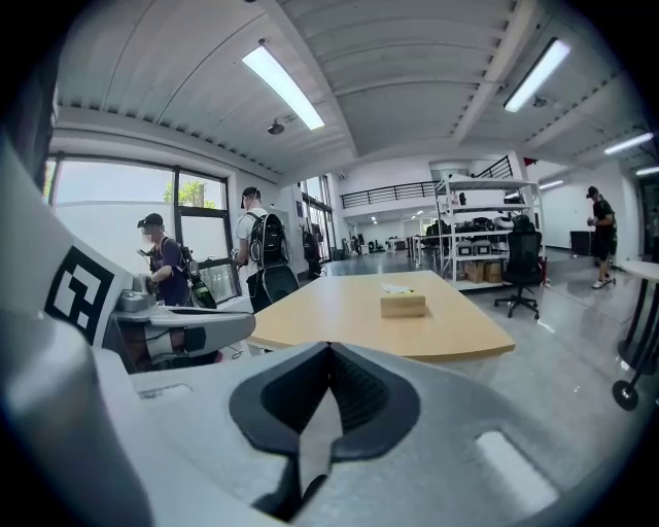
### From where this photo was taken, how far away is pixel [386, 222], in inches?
Around 196.6 inches

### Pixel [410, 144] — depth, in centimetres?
Around 221.0 centimetres

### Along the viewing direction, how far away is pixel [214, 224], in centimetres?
Around 209.5 centimetres

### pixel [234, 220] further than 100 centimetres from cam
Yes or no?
Yes

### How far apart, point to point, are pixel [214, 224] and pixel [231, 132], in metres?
Around 1.393 metres

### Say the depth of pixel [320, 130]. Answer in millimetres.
Around 1888 millimetres

